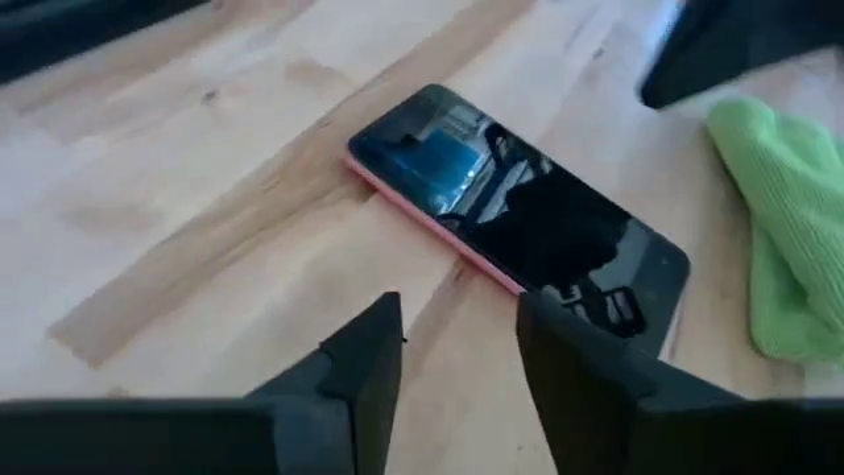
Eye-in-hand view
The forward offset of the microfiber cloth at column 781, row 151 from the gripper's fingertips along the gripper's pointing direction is 12.6 cm.
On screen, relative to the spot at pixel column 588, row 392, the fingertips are higher.
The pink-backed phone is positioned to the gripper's left.
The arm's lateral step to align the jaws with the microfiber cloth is 17.4 cm right.
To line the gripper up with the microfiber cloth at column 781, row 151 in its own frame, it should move 17.4 cm right and 2.5 cm up.
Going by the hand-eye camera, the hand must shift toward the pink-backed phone up.
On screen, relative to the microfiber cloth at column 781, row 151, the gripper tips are lower.
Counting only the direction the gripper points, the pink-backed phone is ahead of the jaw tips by 7.5 cm.
